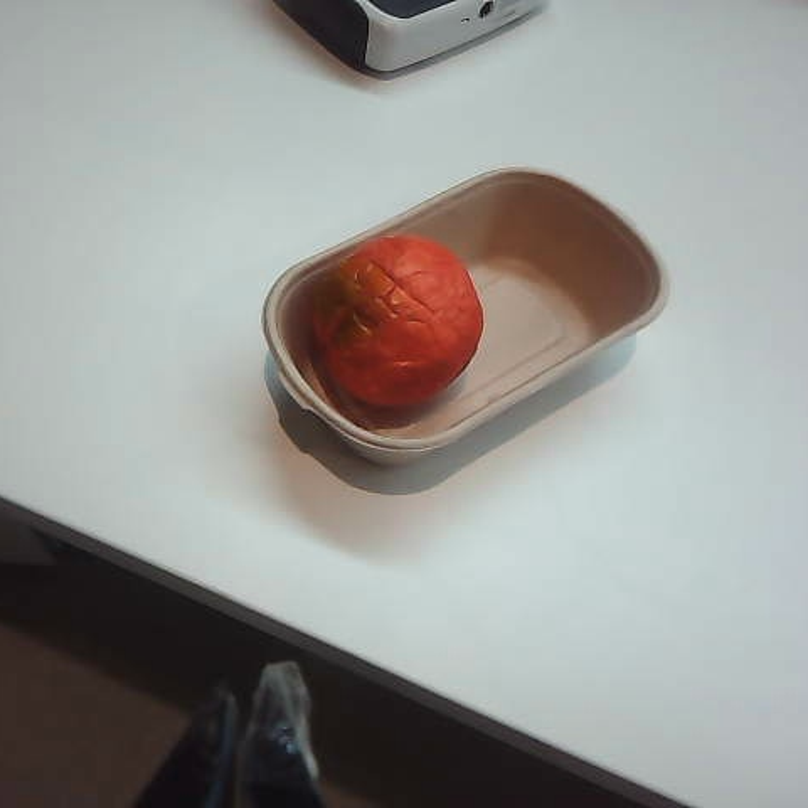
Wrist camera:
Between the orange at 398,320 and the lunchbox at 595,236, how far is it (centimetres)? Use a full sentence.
Measured in 3D, the distance from the lunchbox at 595,236 to the orange at 398,320 is 13.9 cm.
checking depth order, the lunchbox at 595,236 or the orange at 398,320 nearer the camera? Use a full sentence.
Of the lunchbox at 595,236 and the orange at 398,320, the lower depth value goes to the orange.
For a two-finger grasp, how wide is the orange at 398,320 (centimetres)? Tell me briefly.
Measured across, the orange at 398,320 comes to 8.9 cm.
